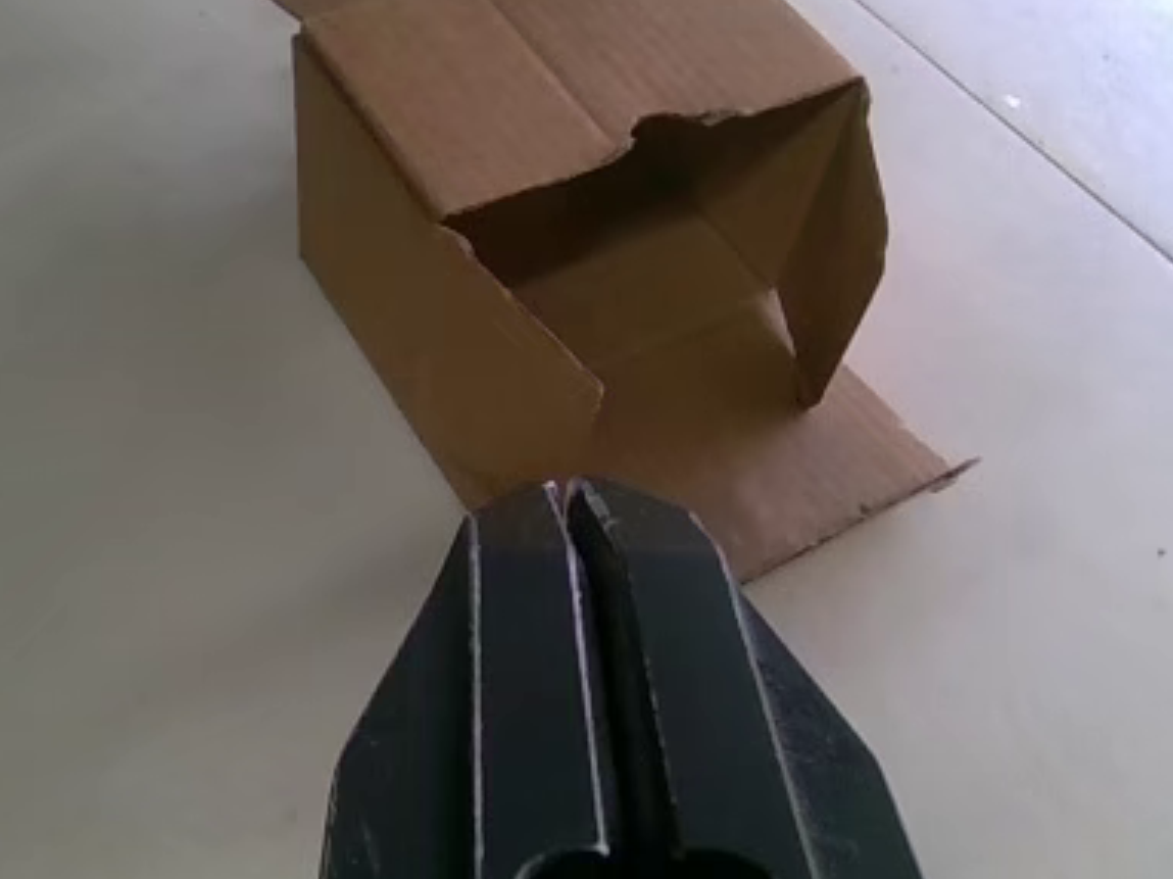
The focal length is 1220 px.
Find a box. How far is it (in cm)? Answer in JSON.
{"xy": [653, 264], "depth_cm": 30.7}
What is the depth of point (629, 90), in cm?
24.9
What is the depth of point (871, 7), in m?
0.394
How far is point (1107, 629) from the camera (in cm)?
25.8
